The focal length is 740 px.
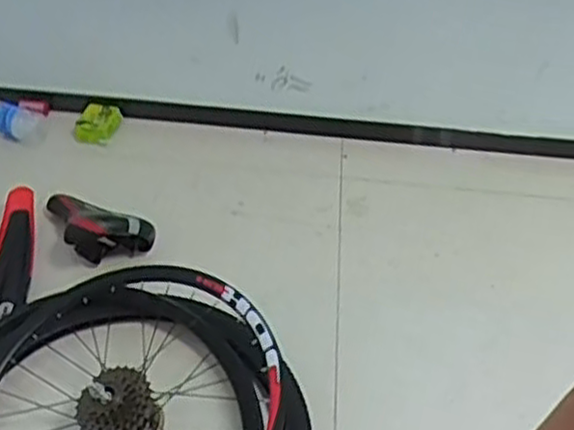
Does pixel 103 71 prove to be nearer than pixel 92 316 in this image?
No

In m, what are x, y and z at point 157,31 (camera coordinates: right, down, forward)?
(-0.252, -0.359, 1.452)

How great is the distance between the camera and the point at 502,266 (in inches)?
57.38

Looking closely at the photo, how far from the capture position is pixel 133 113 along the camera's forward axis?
148.0 centimetres

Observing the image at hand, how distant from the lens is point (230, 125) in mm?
1395

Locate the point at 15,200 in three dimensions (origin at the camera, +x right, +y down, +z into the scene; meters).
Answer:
(-0.484, -0.027, 1.327)

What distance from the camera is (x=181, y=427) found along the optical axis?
3.407 feet

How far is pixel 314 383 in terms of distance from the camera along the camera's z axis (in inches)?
46.25

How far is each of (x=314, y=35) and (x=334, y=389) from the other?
58.7 centimetres

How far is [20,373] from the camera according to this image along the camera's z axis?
109.1cm

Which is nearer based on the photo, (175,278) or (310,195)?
(175,278)

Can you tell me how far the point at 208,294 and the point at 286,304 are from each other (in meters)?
0.241

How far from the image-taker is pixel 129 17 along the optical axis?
1.439m

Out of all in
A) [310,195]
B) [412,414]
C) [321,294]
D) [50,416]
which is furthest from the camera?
[310,195]

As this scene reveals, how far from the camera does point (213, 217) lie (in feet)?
4.790

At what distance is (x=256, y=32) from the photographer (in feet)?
4.386

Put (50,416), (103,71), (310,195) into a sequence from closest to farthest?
(50,416) → (310,195) → (103,71)

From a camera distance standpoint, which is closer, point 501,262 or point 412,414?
point 412,414

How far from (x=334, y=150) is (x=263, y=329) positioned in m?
0.550

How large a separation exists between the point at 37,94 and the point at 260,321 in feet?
2.765

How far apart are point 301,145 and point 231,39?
0.799 feet

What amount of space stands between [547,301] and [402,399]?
44.3 centimetres

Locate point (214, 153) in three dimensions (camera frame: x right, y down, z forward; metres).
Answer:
(-0.138, -0.117, 1.417)
